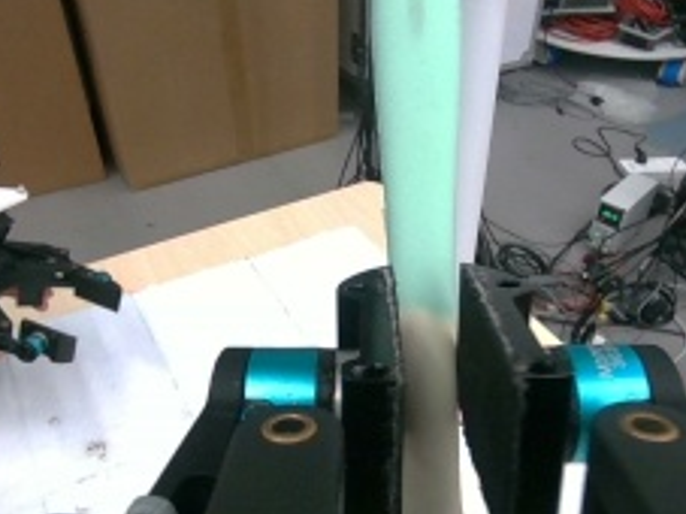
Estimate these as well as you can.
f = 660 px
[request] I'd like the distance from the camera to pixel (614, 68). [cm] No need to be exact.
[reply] 280 centimetres
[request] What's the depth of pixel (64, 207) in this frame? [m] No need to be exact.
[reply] 1.97 metres
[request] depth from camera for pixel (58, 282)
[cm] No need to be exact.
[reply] 53 centimetres
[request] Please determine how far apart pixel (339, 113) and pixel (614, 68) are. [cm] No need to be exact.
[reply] 129 centimetres
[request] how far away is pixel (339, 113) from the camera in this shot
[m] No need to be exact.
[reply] 2.33 metres
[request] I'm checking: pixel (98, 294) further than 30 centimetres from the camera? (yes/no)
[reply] Yes
